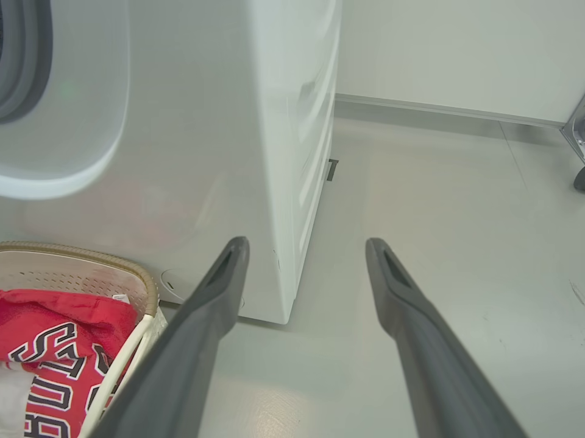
Operator: What's the depth to pixel (106, 281)?
Robot: Roughly 15.1 inches from the viewpoint.
Operator: From the camera's point of view, is pixel (473, 106) more than 13 inches away?
Robot: Yes.
Operator: Is pixel (578, 139) farther from the camera than pixel (576, 381), or is it the other way around?
Robot: Probably pixel (578, 139).
